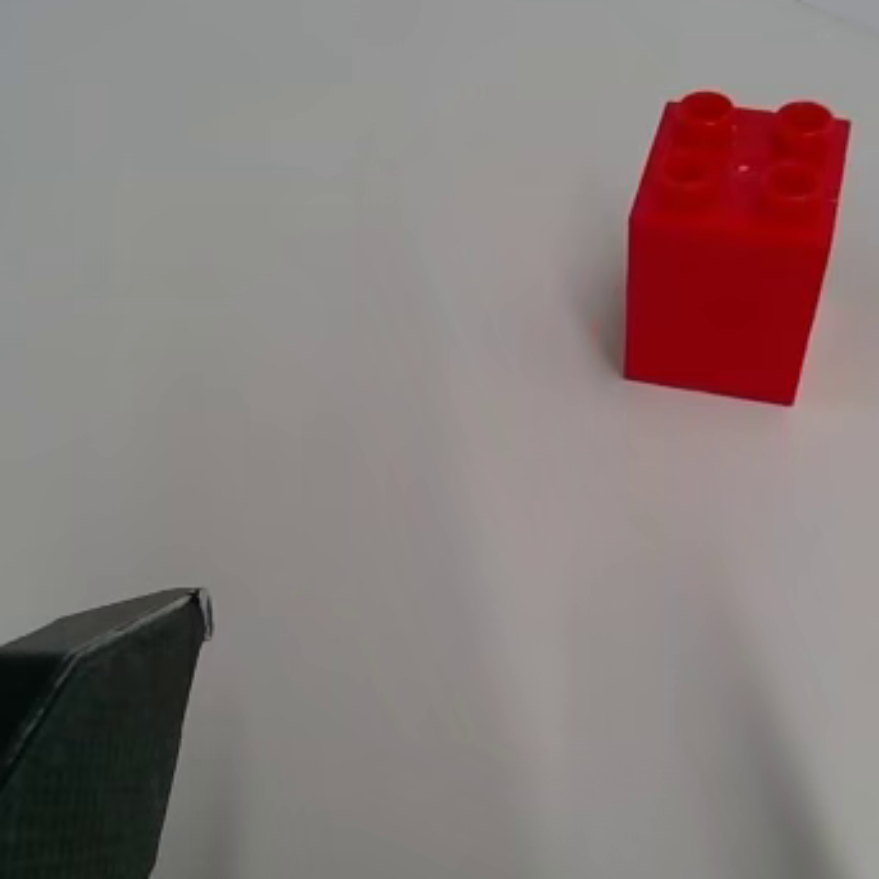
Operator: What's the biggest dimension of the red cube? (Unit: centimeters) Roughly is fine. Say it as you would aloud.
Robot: five centimetres
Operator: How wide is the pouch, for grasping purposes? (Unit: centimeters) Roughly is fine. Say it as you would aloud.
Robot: pouch not visible
